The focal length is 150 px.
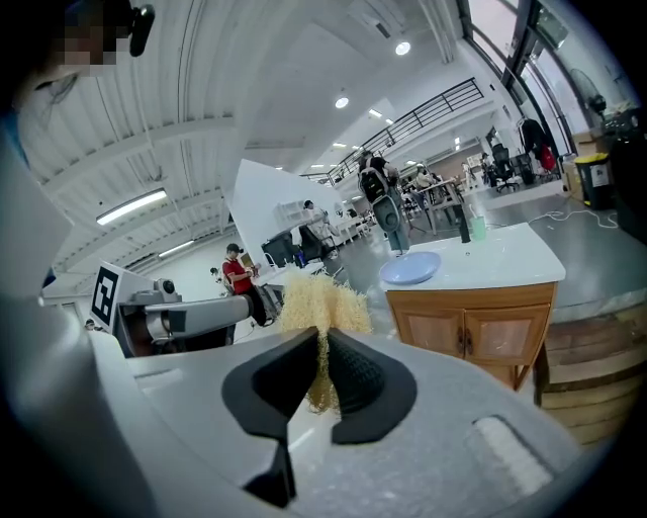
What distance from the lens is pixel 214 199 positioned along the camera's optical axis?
2.619 meters

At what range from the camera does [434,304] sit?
0.419m

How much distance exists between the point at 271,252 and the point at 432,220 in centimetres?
270.9

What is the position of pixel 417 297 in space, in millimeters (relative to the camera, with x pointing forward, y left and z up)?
(459, -313, -153)

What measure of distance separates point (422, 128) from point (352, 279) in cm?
531.2

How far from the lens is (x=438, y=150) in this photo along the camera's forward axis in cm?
382.9

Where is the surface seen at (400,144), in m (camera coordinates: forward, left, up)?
(4.231, -2.603, 3.690)

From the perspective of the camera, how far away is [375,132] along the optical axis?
4715mm

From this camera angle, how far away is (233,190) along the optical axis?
2626mm

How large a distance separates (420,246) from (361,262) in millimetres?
1843

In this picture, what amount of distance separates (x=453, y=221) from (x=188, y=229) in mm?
6081

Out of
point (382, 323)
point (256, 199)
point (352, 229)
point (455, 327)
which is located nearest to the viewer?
point (455, 327)

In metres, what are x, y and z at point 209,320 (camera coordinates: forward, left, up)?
(0.108, 0.099, -0.058)

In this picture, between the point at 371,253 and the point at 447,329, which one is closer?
the point at 447,329

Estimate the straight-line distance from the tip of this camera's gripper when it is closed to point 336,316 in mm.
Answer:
17

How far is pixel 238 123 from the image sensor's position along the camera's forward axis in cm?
132.4

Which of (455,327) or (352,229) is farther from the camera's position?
(352,229)

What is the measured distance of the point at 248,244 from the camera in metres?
2.715

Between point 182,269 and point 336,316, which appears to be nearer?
point 336,316

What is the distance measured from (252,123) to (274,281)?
1899 mm

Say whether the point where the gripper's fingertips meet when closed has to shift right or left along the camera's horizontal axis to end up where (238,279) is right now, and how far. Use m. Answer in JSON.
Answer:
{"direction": "left", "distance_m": 1.267}

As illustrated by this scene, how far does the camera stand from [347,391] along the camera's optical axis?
77 millimetres

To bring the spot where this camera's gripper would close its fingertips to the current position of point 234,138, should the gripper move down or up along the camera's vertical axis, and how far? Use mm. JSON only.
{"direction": "up", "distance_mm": 1518}

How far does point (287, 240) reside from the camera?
8.216 ft

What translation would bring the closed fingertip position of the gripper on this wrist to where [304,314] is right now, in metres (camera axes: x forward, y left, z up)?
(0.000, 0.007, 0.008)

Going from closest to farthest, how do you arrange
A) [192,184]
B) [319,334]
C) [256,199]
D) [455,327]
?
1. [319,334]
2. [455,327]
3. [192,184]
4. [256,199]

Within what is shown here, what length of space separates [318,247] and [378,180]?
1259 millimetres
